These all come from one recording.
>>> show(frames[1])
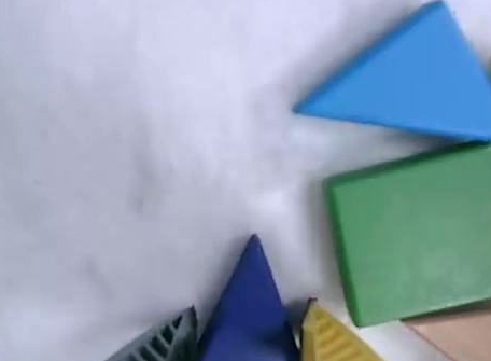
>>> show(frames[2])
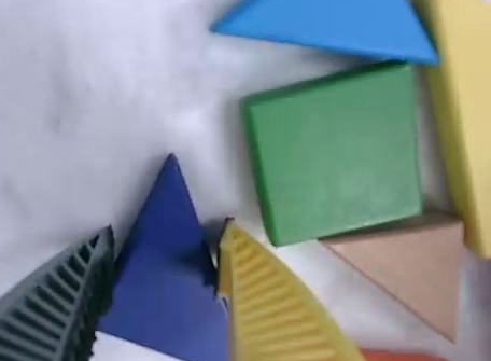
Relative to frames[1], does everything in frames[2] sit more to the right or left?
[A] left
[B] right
A
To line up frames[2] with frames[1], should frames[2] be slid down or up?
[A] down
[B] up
A
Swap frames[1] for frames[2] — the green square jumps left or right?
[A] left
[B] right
A
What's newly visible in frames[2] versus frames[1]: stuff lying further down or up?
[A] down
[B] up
A
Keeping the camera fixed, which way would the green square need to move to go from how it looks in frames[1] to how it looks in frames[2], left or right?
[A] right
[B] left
B
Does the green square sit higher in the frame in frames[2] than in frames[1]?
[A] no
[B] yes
B
